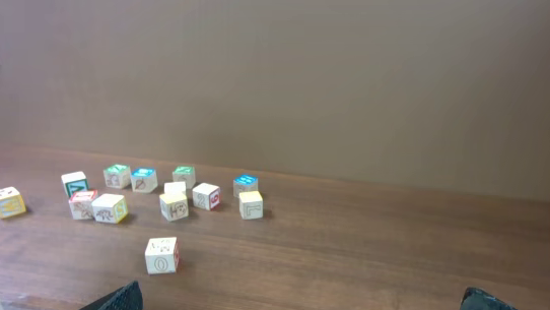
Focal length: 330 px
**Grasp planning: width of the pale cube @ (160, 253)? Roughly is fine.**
About 3 centimeters across.

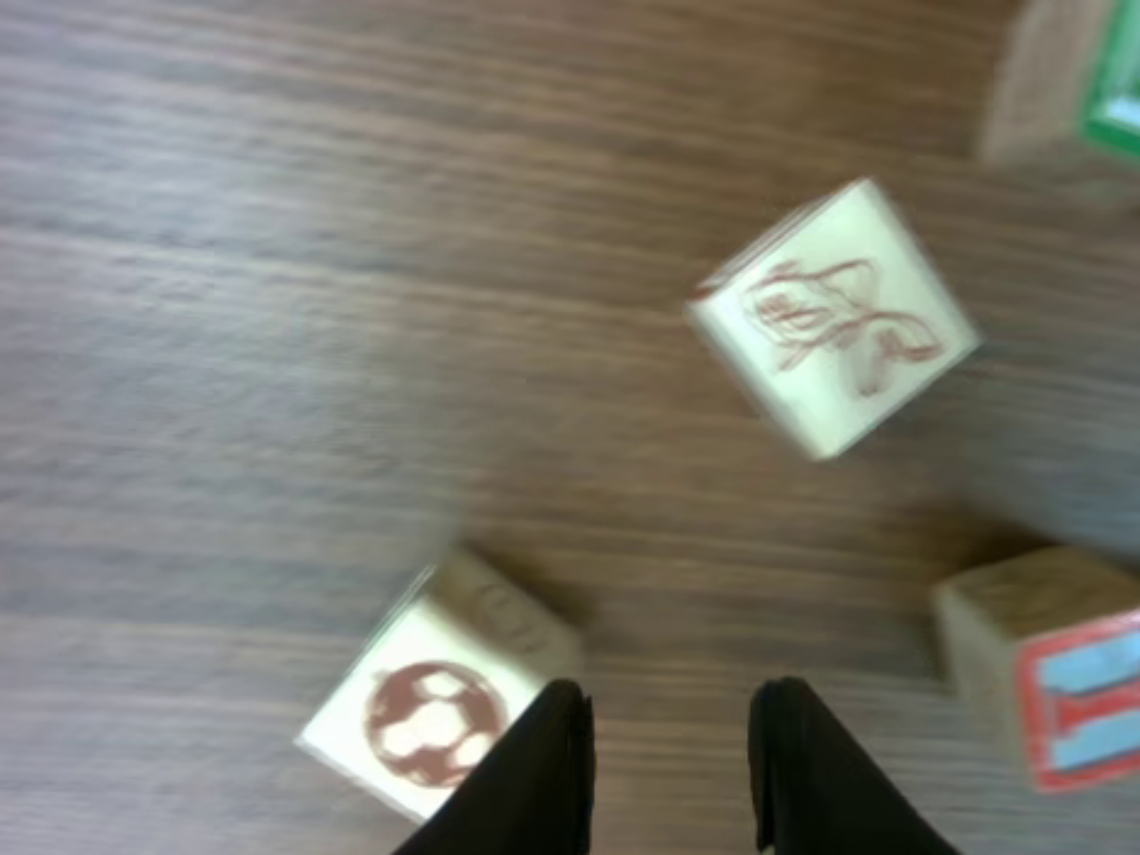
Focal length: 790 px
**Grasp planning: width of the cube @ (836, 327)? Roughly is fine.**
About 3 centimeters across.

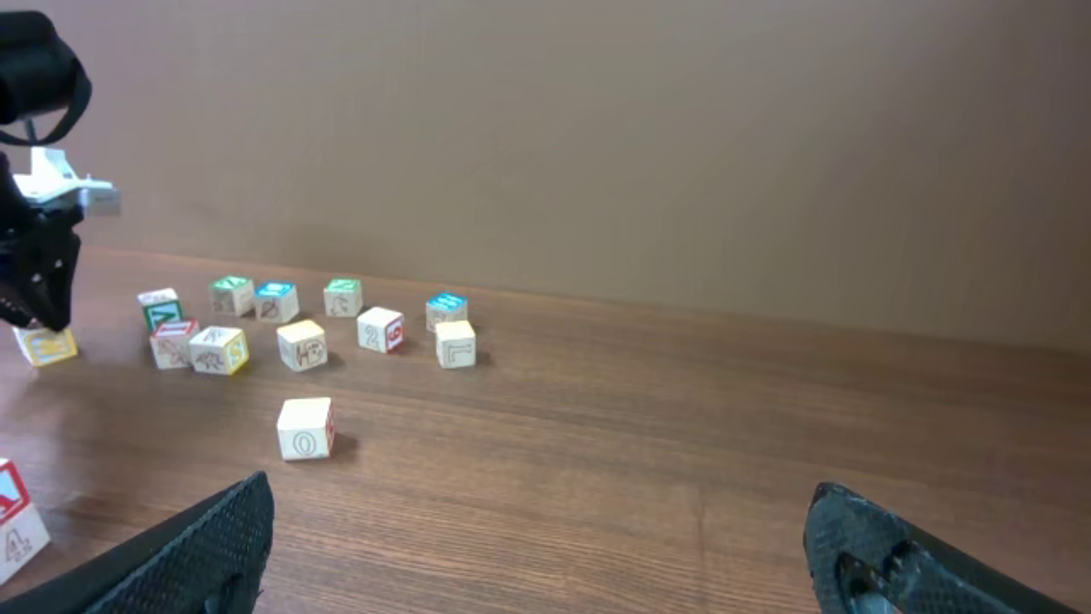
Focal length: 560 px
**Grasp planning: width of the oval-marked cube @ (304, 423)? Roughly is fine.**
About 3 centimeters across.

